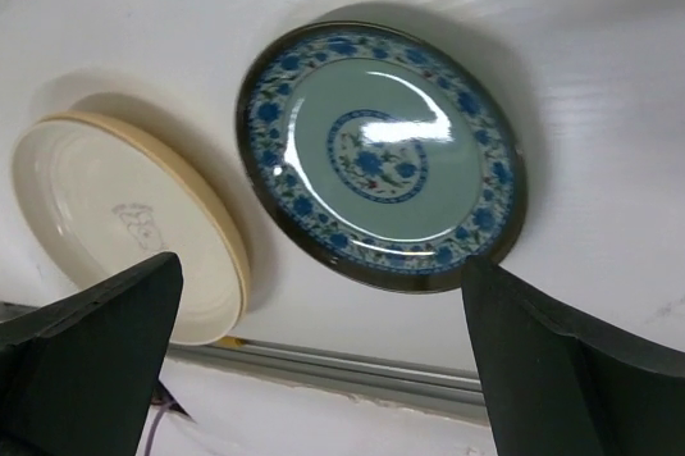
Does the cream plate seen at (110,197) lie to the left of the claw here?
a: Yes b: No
a
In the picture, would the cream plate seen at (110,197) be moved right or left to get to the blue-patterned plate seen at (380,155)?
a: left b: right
b
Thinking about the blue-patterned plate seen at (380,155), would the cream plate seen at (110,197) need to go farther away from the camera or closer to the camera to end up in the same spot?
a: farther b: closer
b
